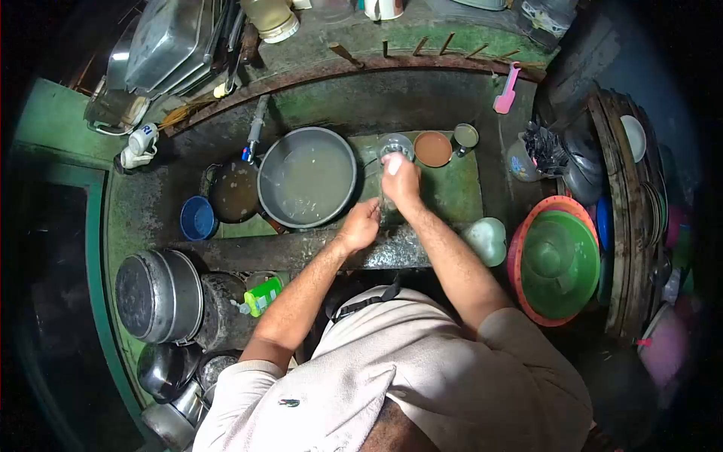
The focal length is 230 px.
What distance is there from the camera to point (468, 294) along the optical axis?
343 mm

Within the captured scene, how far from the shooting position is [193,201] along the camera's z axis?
3.362 ft

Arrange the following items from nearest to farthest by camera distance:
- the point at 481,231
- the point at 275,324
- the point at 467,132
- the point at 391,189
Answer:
the point at 275,324 → the point at 391,189 → the point at 481,231 → the point at 467,132

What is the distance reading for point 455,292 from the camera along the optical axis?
1.198 ft

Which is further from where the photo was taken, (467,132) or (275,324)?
(467,132)

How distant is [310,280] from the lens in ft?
1.298

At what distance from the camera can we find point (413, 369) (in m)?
0.208

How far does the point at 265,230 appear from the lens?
39.89 inches

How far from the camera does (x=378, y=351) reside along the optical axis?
266 mm

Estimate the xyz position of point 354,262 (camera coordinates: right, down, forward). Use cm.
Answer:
(-0.4, 7.4, 72.2)

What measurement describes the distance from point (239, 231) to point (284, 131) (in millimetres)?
541

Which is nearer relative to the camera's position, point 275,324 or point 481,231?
point 275,324

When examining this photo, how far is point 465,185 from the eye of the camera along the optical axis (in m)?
0.864

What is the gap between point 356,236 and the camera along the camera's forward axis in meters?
0.421

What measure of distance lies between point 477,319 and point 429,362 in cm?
16.3

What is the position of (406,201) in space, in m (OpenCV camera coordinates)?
(0.097, -0.071, 0.430)

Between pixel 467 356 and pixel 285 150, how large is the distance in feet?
3.113

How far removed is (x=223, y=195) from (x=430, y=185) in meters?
0.954

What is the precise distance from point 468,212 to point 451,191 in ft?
0.364

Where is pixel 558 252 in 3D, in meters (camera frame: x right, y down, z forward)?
(0.608, 0.043, 0.493)

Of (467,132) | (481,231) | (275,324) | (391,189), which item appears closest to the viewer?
(275,324)

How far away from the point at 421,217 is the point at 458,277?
0.431 feet

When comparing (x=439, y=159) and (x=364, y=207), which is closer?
(x=364, y=207)
